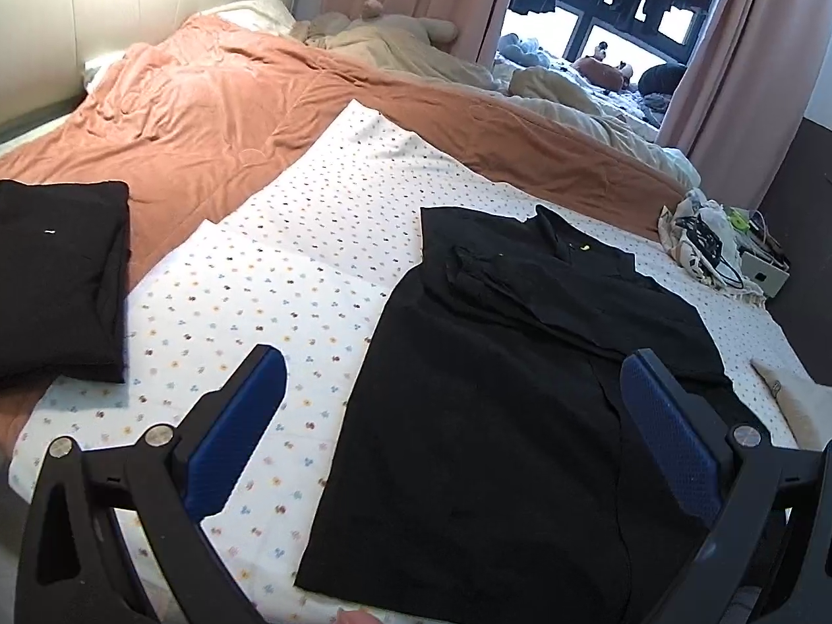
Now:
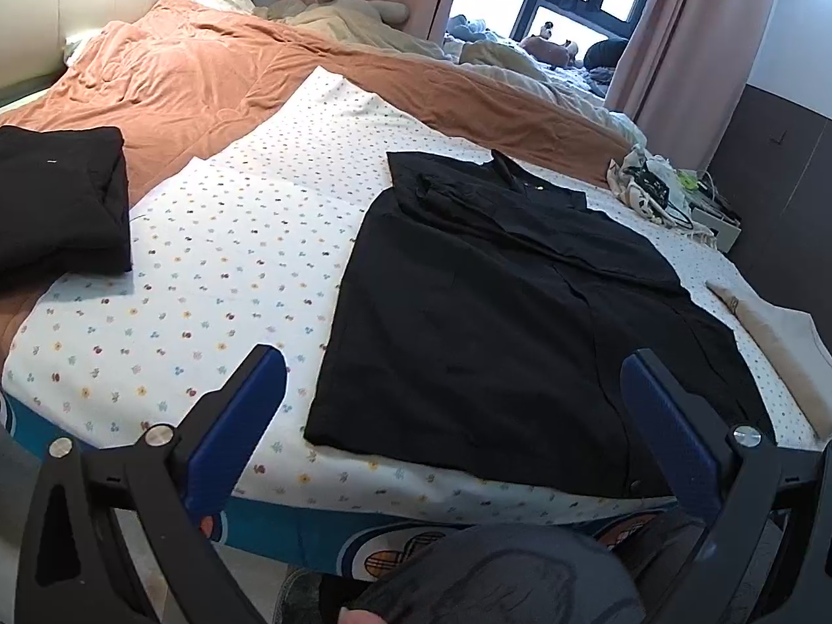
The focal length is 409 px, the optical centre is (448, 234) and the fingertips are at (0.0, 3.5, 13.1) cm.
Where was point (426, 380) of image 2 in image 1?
[427, 531]
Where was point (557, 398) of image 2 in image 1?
[566, 548]
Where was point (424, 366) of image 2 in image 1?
[427, 513]
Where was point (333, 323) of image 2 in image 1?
[335, 454]
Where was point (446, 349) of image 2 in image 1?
[454, 490]
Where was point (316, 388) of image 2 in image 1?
[310, 535]
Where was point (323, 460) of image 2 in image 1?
[313, 604]
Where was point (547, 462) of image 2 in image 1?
[543, 612]
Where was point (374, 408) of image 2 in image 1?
[368, 562]
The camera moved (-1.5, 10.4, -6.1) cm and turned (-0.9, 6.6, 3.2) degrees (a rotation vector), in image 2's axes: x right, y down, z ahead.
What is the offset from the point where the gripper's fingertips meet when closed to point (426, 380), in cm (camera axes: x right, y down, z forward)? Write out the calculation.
In image 1: (427, 531)
Lens distortion: too large to triangulate
Depth ≈ 30.7 cm
Right of the camera ≈ -1.7 cm
Down from the camera ≈ 11.5 cm
From the fingertips = (right, down, depth) − fingertips = (-1.7, 11.5, 30.7) − (0.0, 3.5, 13.1) = (-1.7, 8.0, 17.6) cm
Would closing now pinch that exact spot? no
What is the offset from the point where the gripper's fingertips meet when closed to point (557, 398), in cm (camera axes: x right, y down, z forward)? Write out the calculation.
In image 1: (566, 548)
Lens distortion: too large to triangulate
Depth ≈ 32.4 cm
Right of the camera ≈ 9.4 cm
Down from the camera ≈ 14.2 cm
From the fingertips = (right, down, depth) − fingertips = (9.4, 14.2, 32.4) − (0.0, 3.5, 13.1) = (9.4, 10.7, 19.3) cm
Would closing now pinch that exact spot? no
